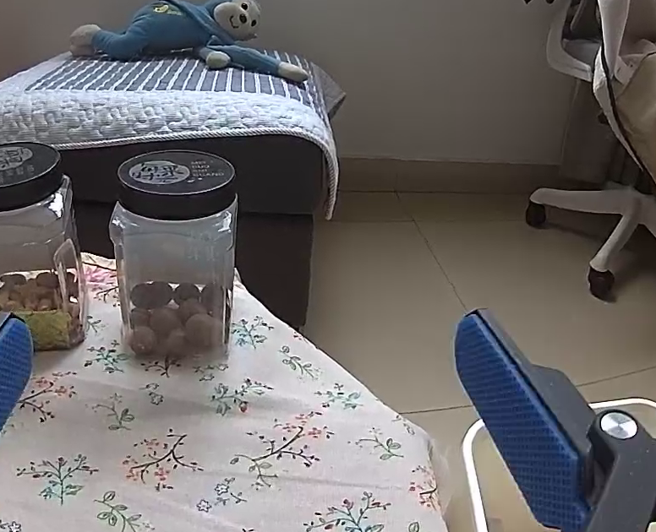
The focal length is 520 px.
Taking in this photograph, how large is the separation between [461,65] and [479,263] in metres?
0.52

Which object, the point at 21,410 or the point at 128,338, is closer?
the point at 21,410

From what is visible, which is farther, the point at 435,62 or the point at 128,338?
the point at 435,62

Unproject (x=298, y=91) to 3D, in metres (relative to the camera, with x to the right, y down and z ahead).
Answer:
(-0.041, -0.260, 0.752)

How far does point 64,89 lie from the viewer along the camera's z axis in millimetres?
647

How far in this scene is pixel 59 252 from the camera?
37.3 cm

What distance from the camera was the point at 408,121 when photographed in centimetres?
130.2

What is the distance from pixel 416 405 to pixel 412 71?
838 millimetres

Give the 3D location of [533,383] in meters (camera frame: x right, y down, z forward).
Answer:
(0.039, 0.023, 0.093)

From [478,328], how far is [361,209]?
1180mm

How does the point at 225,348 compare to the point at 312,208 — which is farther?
the point at 312,208

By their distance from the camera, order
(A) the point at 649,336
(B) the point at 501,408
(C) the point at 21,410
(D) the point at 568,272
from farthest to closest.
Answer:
1. (D) the point at 568,272
2. (A) the point at 649,336
3. (C) the point at 21,410
4. (B) the point at 501,408

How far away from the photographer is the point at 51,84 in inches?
26.33

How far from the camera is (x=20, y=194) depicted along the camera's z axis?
0.33 metres

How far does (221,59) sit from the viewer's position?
81.1 cm

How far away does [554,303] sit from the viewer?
1001 millimetres

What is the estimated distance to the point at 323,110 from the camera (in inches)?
30.57

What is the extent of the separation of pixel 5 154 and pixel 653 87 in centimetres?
95.9

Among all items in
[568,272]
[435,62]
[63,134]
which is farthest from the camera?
[435,62]

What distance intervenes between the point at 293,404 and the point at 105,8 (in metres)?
1.05

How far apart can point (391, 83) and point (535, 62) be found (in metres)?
0.42

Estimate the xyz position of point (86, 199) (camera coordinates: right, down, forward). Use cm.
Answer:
(-33.3, -8.5, 66.6)

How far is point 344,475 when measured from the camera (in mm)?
349
